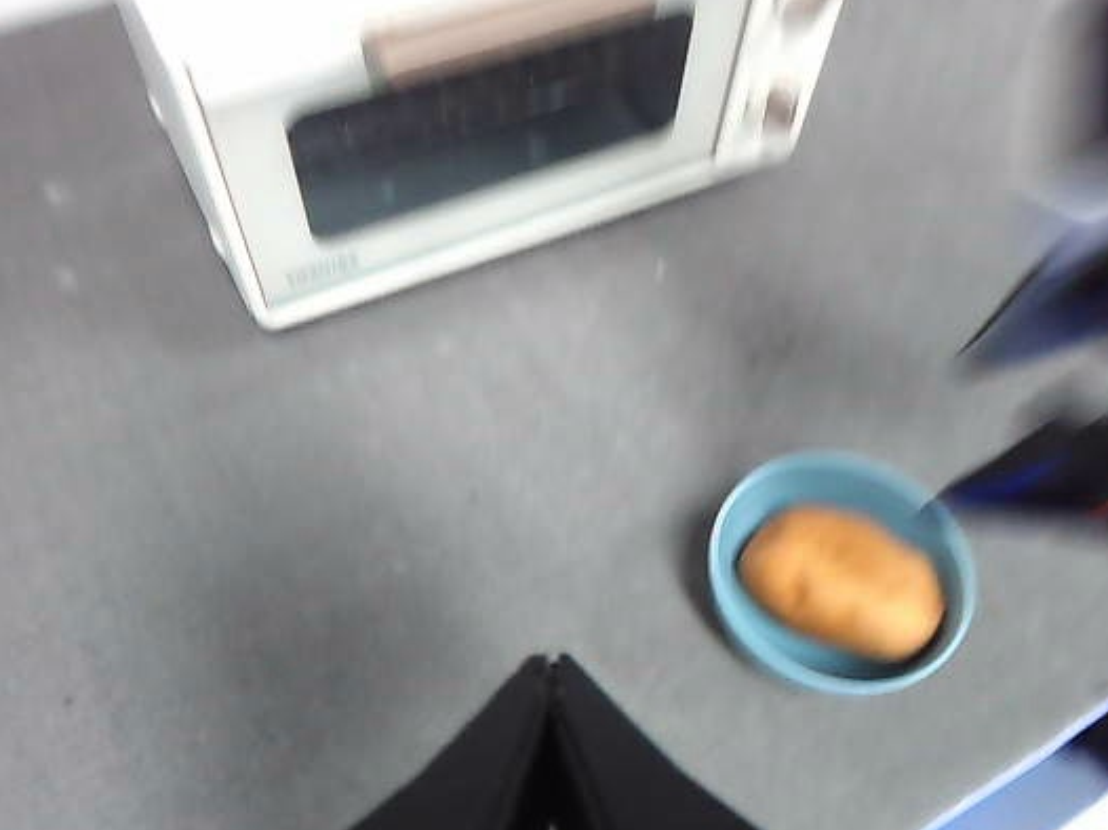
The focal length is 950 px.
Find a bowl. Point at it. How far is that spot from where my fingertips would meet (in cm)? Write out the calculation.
Where the fingertips would meet: at (556, 724), depth ≈ 12.3 cm
Bowl: at (816, 477), depth ≈ 48.2 cm
Ahead = object depth − fingertip depth = 48.2 − 12.3 = 35.9 cm
Right of the fingertips ≈ 13.4 cm
Down from the fingertips ≈ -3.8 cm
Total distance = √(ahead² + right² + down²) = √(35.9² + 13.4² + (-3.8)²) = 38.5 cm
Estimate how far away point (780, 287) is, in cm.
59.7
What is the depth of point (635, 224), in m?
0.619
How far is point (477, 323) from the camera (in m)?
0.575
